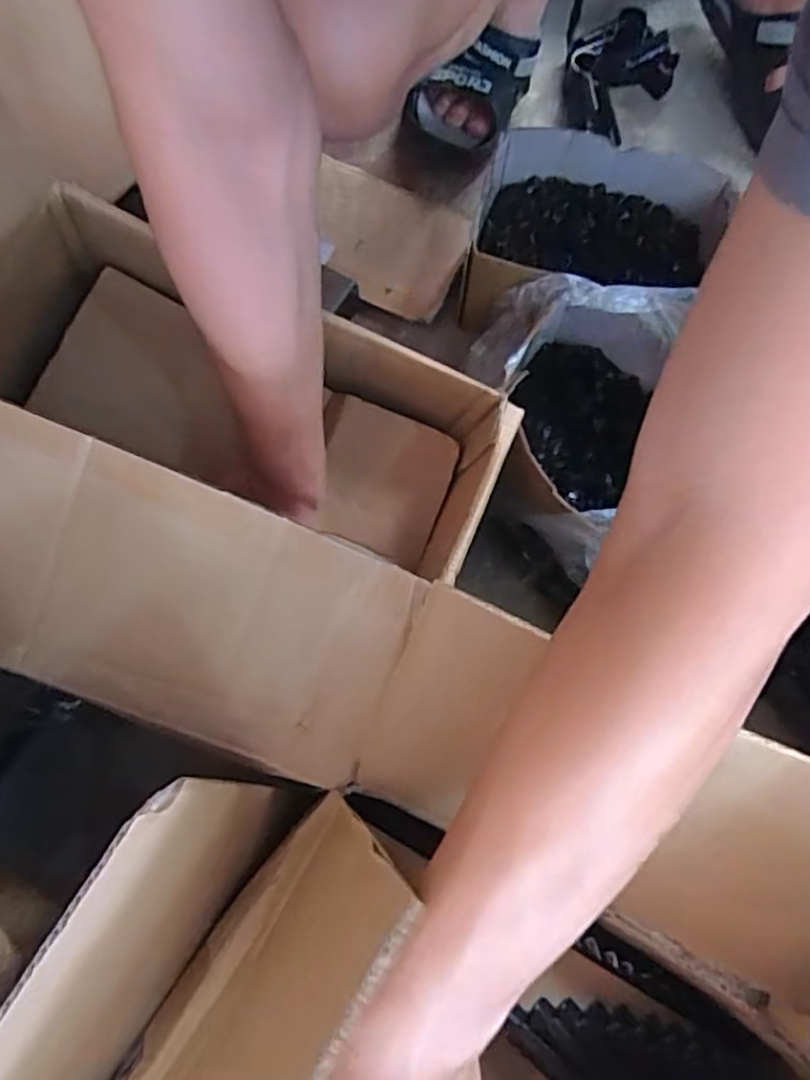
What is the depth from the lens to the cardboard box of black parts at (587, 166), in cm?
57.8
